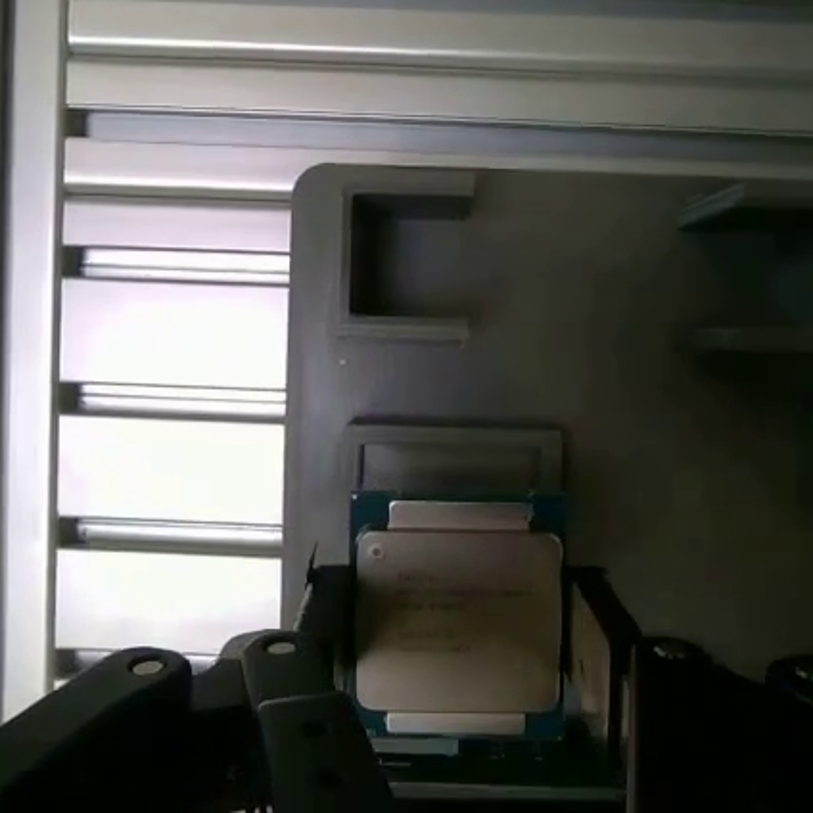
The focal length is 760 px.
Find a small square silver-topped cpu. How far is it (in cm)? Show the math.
Pixel: (459, 606)
Endpoints: (455, 714), (460, 530)
Apparent size = sqrt((460 - 455)^2 + (714 - 530)^2) = 184 px
Actual size ≈ 3.8 cm
Distance = focal length * actual size / apparent size = 760 * 3.8 / 184 = 15.7 cm
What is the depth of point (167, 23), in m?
0.21
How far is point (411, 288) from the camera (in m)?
0.21
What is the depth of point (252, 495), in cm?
22.1
